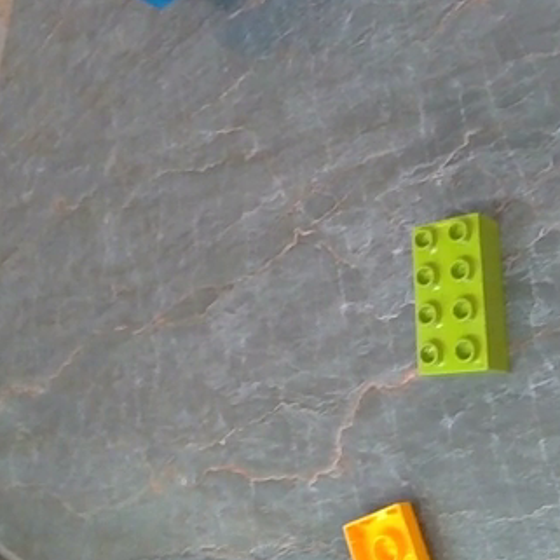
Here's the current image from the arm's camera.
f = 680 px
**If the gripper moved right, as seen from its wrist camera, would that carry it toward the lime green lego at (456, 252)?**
yes

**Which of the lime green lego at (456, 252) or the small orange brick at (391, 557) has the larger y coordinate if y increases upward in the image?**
the lime green lego

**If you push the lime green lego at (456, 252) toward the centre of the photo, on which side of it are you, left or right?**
right

